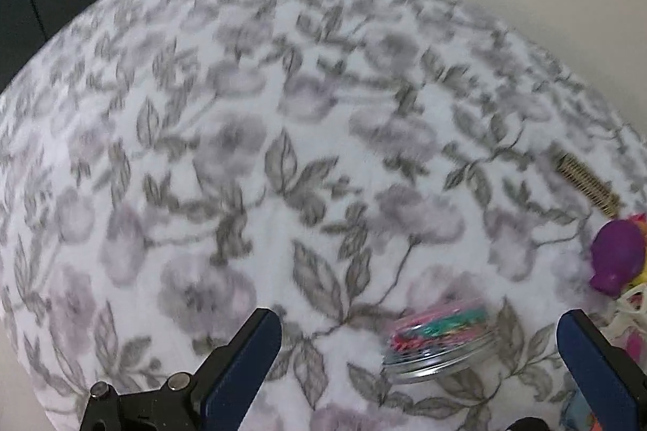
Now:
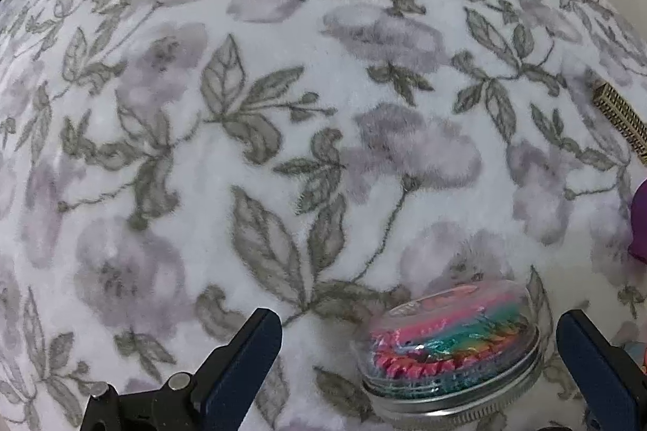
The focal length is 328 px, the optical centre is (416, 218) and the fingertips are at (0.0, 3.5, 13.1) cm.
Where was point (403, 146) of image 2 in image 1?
[409, 215]
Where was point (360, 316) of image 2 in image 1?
[380, 328]
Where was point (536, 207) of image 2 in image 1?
[507, 255]
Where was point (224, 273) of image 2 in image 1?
[286, 297]
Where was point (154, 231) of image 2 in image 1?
[233, 266]
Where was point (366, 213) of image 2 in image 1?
[384, 260]
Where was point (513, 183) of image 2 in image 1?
[489, 238]
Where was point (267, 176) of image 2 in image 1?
[317, 234]
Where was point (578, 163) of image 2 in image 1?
[541, 221]
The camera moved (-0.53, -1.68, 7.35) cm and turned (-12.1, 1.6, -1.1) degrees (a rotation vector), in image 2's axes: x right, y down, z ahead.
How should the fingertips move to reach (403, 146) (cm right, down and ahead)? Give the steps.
In image 1: (409, 215)
Lens distortion: small
Without the rotation = (409, 215) rotated by (12.1, -1.6, 1.1) degrees = (400, 144)
Disparity in x = 400 − 403 = -3 px, too small to triangulate
Estimated depth ≈ 16.3 cm
Right of the camera = (x − centre x) × depth / focal length = (403 − 416) × 16.3 / 328 = -0.6 cm
Down from the camera = (y − centre y) × depth / focal length = (146 − 218) × 16.3 / 328 = -3.6 cm
From the fingertips = (right, down, depth) − fingertips = (-0.6, -3.6, 16.3) − (0.0, 3.5, 13.1) = (-0.6, -7.1, 3.2) cm
If I closed now, would that point be between the fingertips? no
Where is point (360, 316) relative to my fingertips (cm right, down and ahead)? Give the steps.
In image 1: (380, 328)
Lens distortion: small
Without the rotation = (380, 328) rotated by (12.1, -1.6, 1.1) degrees = (371, 255)
Disparity in y = 255 − 316 = -61 px
Pixels from centre = 255 − 218 = 37 px
Depth = (focal length × move down − pixels from centre × move ahead) / disparity = (328 × (-1.68) − 37 × 7.35) / (-61) = (-551.04 − 271.95) / (-61) = -822.99 / (-61) = 13.5 cm
Right of the camera ≈ -2.4 cm
Down from the camera ≈ 4.2 cm
From the fingertips = (right, down, depth) − fingertips = (-2.4, 4.2, 13.5) − (0.0, 3.5, 13.1) = (-2.4, 0.7, 0.4) cm
If I closed now, would that point be between the fingertips? maybe
